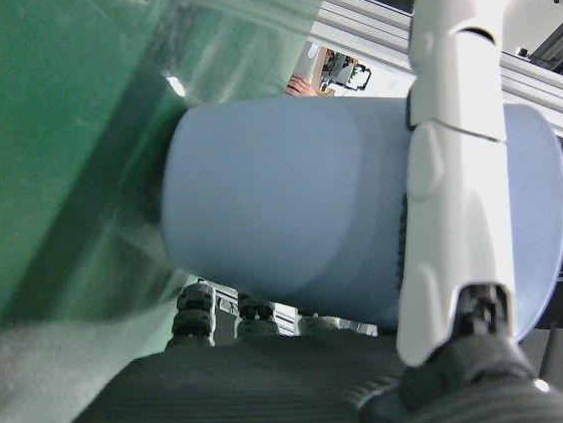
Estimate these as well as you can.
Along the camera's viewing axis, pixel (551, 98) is 635 mm out.
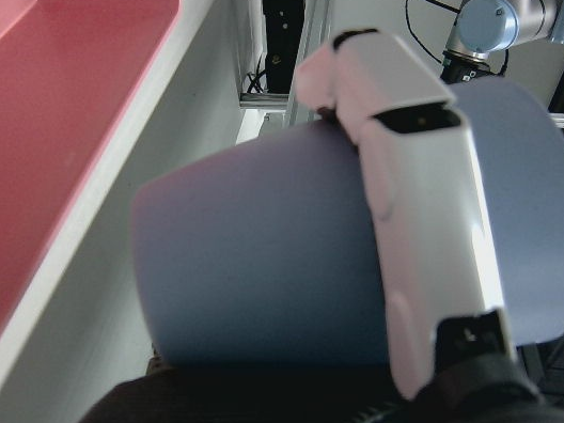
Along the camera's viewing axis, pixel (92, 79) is 291 mm out.
